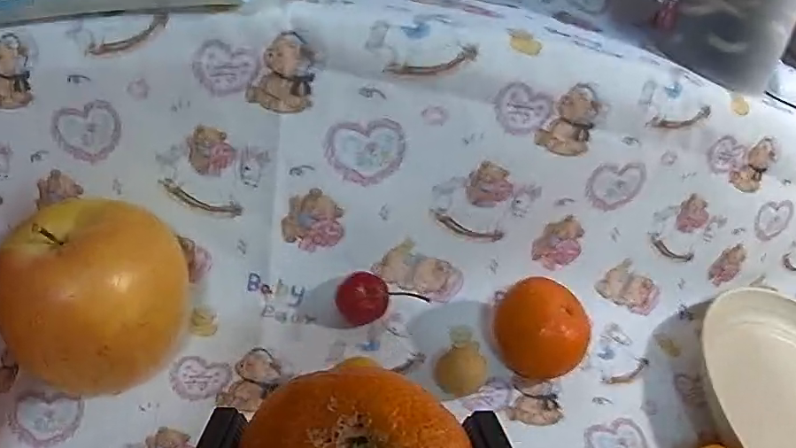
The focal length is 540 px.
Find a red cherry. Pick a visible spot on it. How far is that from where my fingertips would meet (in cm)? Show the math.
Where the fingertips would meet: pixel (348, 423), depth ≈ 13.1 cm
Red cherry: pixel (359, 297), depth ≈ 26.2 cm
Forward = object depth - fingertip depth = 26.2 - 13.1 = 13.1 cm
Right of the fingertips ≈ 0.5 cm
Down from the fingertips ≈ -2.7 cm
Total distance = sqrt(forward^2 + right^2 + down^2) = sqrt(13.1^2 + 0.5^2 + (-2.7)^2) = 13.4 cm
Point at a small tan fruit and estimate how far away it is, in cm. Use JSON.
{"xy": [459, 369], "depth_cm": 23.6}
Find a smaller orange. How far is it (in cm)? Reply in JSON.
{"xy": [543, 328], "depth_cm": 23.5}
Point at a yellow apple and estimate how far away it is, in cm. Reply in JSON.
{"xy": [88, 295], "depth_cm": 17.9}
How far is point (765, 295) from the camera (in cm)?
29.4
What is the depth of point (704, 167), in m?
0.250
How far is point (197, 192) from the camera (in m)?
0.252
